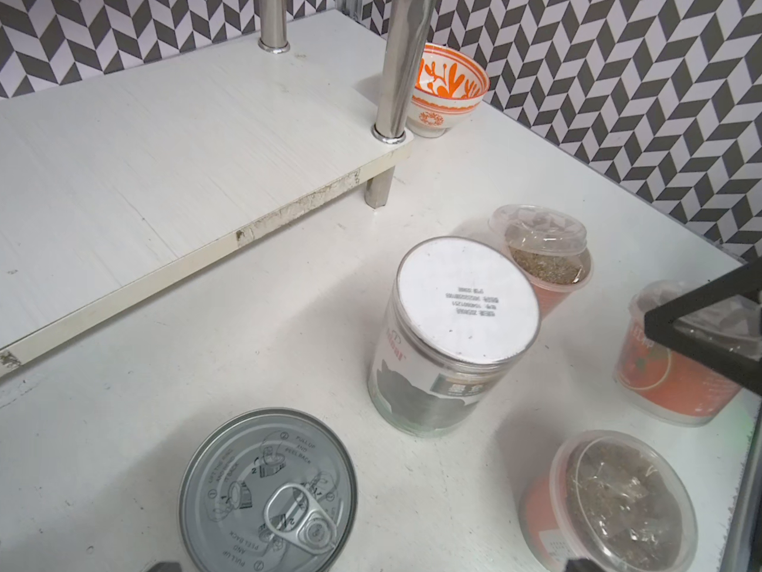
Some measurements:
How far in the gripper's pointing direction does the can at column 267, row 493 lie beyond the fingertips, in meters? around 0.06 m
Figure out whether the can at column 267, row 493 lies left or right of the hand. left
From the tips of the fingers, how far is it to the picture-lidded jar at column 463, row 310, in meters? around 0.15 m
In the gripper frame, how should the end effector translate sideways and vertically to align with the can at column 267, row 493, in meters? left 0.04 m; down 0.04 m
